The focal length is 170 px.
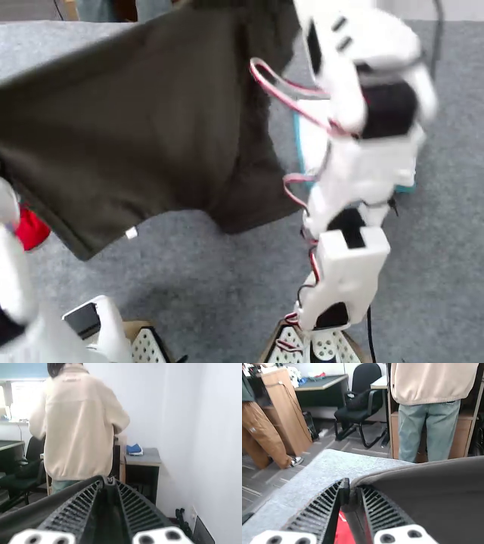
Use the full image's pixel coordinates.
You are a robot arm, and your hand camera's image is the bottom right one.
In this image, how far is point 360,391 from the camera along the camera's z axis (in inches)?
80.58

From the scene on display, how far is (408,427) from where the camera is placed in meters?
1.019

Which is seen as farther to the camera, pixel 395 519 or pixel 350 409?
pixel 350 409

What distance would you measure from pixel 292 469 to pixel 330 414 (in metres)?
0.975

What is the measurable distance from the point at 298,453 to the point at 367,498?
2.083 m

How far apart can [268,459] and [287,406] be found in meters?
0.641

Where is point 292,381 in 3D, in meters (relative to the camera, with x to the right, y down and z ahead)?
(-0.755, -0.801, 1.953)

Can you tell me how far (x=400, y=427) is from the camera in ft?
3.485

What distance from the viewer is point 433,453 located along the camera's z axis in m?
1.055

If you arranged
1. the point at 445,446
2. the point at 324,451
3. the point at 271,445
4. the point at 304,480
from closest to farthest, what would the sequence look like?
the point at 304,480 → the point at 324,451 → the point at 445,446 → the point at 271,445

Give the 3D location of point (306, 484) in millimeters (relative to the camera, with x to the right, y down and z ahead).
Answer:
(-173, 107, 569)

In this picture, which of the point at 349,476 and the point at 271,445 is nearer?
the point at 349,476

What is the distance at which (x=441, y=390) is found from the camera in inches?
33.54

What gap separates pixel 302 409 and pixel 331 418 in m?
0.422

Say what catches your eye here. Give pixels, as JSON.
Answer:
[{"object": "shirt", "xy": [431, 495]}]

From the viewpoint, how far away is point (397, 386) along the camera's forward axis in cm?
93.3

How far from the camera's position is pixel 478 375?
3.050ft

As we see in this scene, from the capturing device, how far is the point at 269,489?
165.9cm
